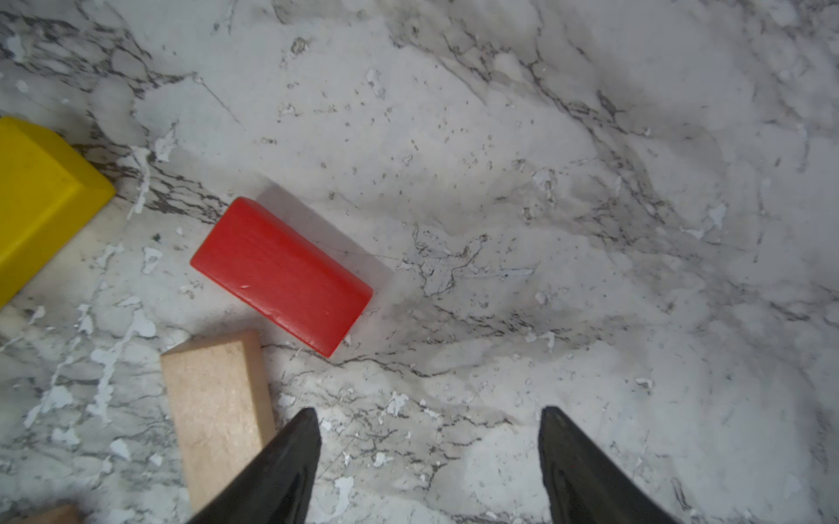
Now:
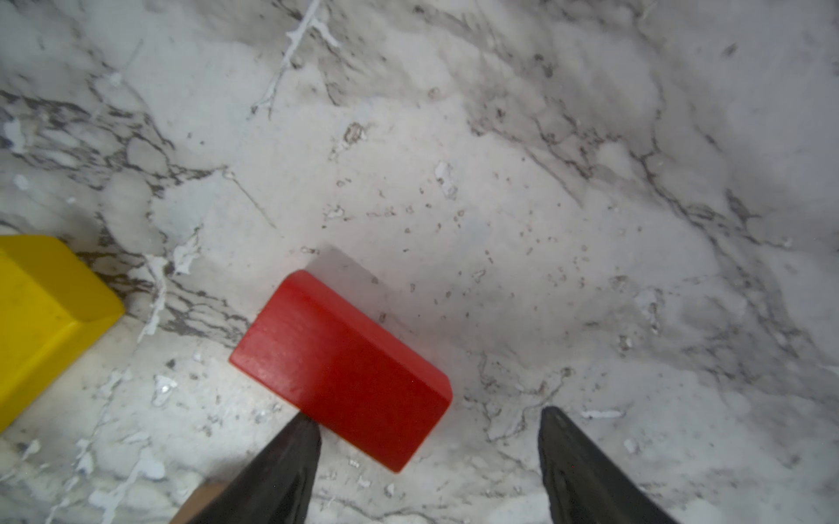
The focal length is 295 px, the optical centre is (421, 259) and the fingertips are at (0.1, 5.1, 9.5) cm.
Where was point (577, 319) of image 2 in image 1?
[489, 195]
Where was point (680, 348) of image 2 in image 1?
[573, 217]
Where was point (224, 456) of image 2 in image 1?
[205, 315]
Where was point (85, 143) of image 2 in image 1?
[75, 53]
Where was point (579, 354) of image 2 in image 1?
[493, 223]
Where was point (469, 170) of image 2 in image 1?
[393, 75]
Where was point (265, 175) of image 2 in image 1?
[228, 80]
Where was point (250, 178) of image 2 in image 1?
[215, 82]
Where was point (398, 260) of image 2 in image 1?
[341, 148]
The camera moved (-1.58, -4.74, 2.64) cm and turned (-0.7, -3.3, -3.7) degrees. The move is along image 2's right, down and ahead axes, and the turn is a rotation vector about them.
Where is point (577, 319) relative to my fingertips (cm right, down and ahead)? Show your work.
Same point in image 1: (489, 195)
Lens distortion: small
With the camera's turn undone = (489, 195) rotated by (0.7, 3.3, 3.7) degrees = (512, 195)
Disparity in y = 195 - 319 = -124 px
Pixels from centre = 195 - 259 = -64 px
Depth = (focal length * move down - pixels from centre * move ahead) / disparity = (295 * (-4.74) - (-64) * 2.64) / (-124) = (-1398.3 - (-168.96)) / (-124) = -1229.34 / (-124) = 9.9 cm
Right of the camera = (x - centre x) * depth / focal length = (577 - 421) * 9.9 / 295 = 5.2 cm
Down from the camera = (y - centre y) * depth / focal length = (319 - 259) * 9.9 / 295 = 2.0 cm
From the fingertips = (right, down, depth) - fingertips = (5.2, 2.0, 9.9) - (0.1, 5.1, 9.5) = (5.1, -3.1, 0.4) cm
Between the fingers? no
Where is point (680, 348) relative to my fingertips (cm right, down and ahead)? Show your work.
Same point in image 1: (573, 217)
Lens distortion: small
With the camera's turn undone = (573, 217) rotated by (0.7, 3.3, 3.7) degrees = (598, 223)
Disparity in y = 223 - 348 = -125 px
Pixels from centre = 223 - 259 = -36 px
Depth = (focal length * move down - pixels from centre * move ahead) / disparity = (295 * (-4.74) - (-36) * 2.64) / (-125) = (-1398.3 - (-95.04)) / (-125) = -1303.26 / (-125) = 10.4 cm
Right of the camera ≈ 9.2 cm
Down from the camera ≈ 2.9 cm
From the fingertips = (right, down, depth) - fingertips = (9.2, 2.9, 10.4) - (0.1, 5.1, 9.5) = (9.1, -2.2, 0.9) cm
Between the fingers? no
